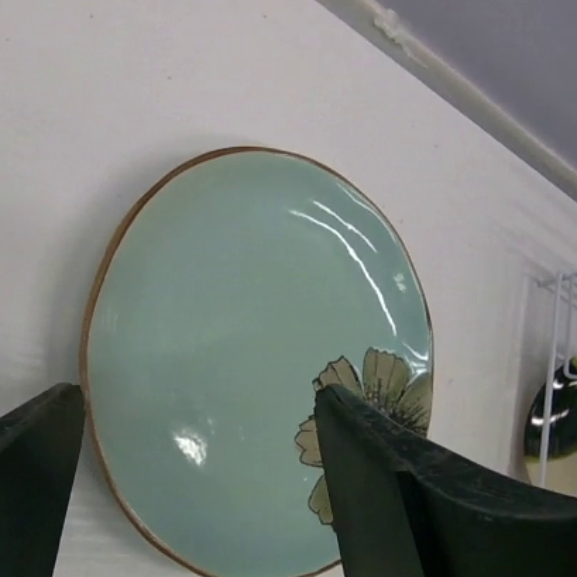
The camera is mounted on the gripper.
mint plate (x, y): (x=246, y=373)
